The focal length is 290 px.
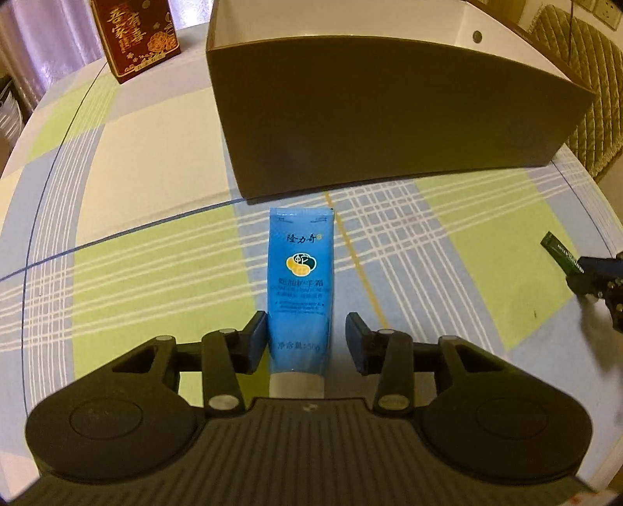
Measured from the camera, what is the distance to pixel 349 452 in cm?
4.5

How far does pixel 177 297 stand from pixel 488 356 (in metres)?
0.17

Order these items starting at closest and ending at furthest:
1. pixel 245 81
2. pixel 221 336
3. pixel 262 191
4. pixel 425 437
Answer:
pixel 425 437 < pixel 221 336 < pixel 245 81 < pixel 262 191

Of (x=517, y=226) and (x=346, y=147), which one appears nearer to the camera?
(x=346, y=147)

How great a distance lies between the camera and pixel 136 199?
0.21 m

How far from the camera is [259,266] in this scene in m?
0.19

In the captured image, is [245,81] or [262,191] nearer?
[245,81]

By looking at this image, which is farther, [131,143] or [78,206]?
[131,143]

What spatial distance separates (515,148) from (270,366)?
10.56 inches

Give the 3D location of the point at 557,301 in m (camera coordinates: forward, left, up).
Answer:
(0.175, -0.207, -0.044)

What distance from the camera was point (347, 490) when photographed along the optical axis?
0.118 feet

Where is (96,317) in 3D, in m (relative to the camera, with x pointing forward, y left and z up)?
(0.162, 0.153, -0.048)

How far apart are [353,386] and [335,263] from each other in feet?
0.26

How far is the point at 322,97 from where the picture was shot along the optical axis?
0.448 ft

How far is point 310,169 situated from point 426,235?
0.314ft

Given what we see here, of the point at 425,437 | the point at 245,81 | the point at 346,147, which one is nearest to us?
the point at 425,437

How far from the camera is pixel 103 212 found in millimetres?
202

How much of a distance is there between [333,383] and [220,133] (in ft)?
0.74

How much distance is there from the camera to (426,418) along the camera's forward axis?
52 millimetres

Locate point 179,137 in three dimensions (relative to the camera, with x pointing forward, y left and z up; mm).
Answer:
(241, 124, 106)

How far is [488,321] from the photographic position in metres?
0.17

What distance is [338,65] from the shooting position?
0.393 feet
